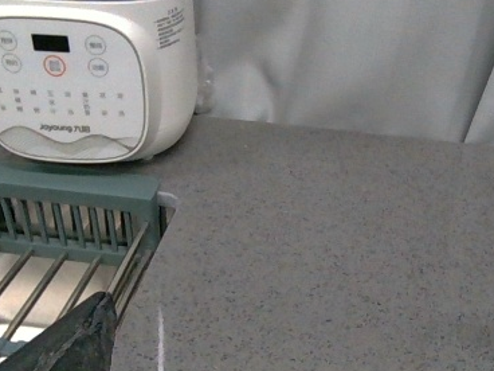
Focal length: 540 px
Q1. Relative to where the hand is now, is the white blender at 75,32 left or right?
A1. left

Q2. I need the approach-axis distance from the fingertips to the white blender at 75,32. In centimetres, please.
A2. 37.9

